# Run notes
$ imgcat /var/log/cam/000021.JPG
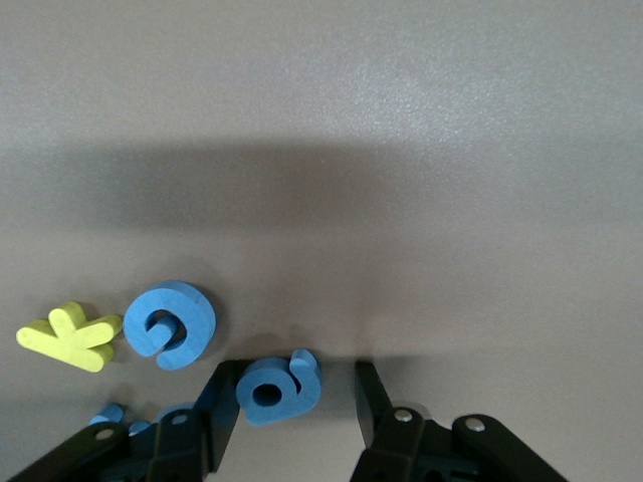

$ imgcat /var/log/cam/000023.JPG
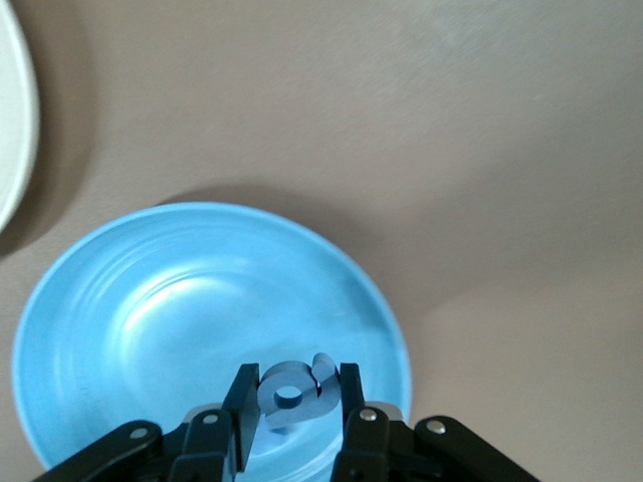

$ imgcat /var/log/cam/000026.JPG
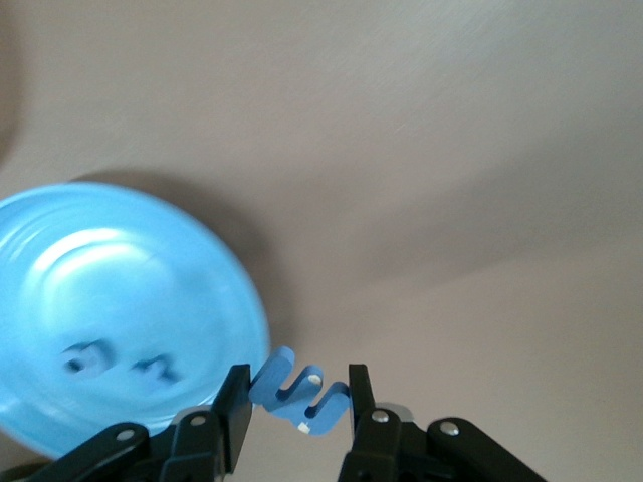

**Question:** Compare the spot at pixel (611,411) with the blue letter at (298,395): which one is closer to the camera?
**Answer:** blue letter at (298,395)

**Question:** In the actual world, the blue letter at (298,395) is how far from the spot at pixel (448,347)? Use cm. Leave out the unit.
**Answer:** 15.4

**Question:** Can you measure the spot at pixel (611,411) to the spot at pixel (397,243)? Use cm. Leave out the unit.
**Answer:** 21.1

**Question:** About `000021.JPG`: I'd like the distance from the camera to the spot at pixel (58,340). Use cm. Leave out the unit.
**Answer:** 14.4

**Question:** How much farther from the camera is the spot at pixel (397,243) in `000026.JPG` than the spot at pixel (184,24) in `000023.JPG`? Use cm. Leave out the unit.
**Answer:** 6.4

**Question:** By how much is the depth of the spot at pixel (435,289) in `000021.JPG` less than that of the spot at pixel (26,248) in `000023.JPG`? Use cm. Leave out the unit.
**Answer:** 5.9

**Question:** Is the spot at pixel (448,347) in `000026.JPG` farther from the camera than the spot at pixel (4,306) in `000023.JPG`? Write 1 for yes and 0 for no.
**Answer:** 1

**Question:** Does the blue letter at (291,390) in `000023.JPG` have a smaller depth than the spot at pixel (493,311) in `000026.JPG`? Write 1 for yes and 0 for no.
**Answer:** 1

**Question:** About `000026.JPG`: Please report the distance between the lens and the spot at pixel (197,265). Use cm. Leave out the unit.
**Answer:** 24.1

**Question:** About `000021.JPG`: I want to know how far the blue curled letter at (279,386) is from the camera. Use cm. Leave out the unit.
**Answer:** 14.6

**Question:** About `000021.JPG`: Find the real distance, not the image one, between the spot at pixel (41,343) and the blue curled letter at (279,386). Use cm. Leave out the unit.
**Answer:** 9.1

